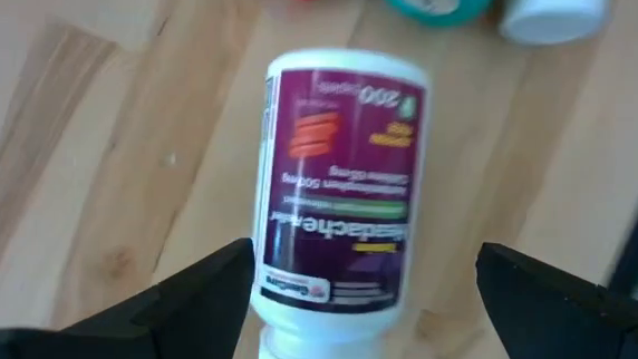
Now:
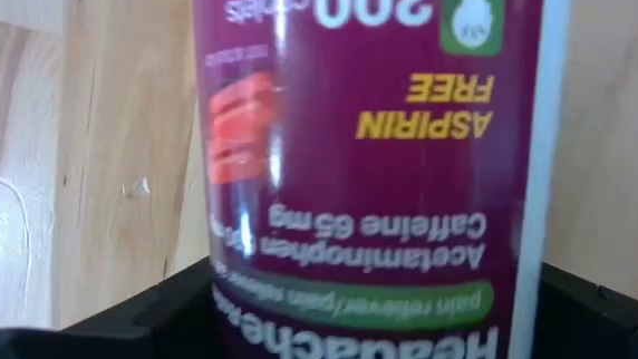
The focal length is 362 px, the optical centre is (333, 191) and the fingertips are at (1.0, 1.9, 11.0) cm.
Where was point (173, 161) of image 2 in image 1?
[197, 145]
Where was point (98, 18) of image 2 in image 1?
[168, 48]
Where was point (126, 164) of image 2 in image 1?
[163, 142]
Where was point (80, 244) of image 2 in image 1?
[115, 188]
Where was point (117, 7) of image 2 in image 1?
[183, 44]
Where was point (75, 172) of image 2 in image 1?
[124, 140]
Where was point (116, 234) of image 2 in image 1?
[146, 184]
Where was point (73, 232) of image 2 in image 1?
[111, 179]
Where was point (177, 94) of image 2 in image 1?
[209, 105]
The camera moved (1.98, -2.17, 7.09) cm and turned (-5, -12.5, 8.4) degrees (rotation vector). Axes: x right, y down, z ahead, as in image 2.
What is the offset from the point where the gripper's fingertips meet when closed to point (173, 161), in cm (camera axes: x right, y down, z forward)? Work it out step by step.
Match in image 1: (197, 145)
Lens distortion: small
Without the rotation = (197, 145) rotated by (5, 12.5, -8.4) degrees = (273, 130)
Shift in x = 273 − 173 = 100 px
Pixels from centre = 273 − 333 = -60 px
Depth = (focal length × move right − pixels from centre × move ahead) / shift = (362 × 1.98 − (-60) × 7.09) / 100 = (716.76 − (-425.4)) / 100 = 1142.16 / 100 = 11.4 cm
Right of the camera = (x − centre x) × depth / focal length = (173 − 333) × 11.4 / 362 = -5.0 cm
Down from the camera = (y − centre y) × depth / focal length = (161 − 191) × 11.4 / 362 = -0.9 cm
From the fingertips = (right, down, depth) − fingertips = (-5.0, -0.9, 11.4) − (1.0, 1.9, 11.0) = (-6.0, -2.8, 0.4) cm
Between the fingers? no
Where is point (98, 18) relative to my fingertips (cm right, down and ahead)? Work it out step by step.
Match in image 1: (168, 48)
Lens distortion: small
Without the rotation = (168, 48) rotated by (5, 12.5, -8.4) degrees = (232, 42)
Shift in x = 232 − 98 = 134 px
Pixels from centre = 232 − 333 = -101 px
Depth = (focal length × move right − pixels from centre × move ahead) / shift = (362 × 1.98 − (-101) × 7.09) / 134 = (716.76 − (-716.09)) / 134 = 1432.85 / 134 = 10.7 cm
Right of the camera = (x − centre x) × depth / focal length = (98 − 333) × 10.7 / 362 = -6.9 cm
Down from the camera = (y − centre y) × depth / focal length = (18 − 191) × 10.7 / 362 = -5.1 cm
From the fingertips = (right, down, depth) − fingertips = (-6.9, -5.1, 10.7) − (1.0, 1.9, 11.0) = (-7.9, -7.0, -0.3) cm
Between the fingers? no
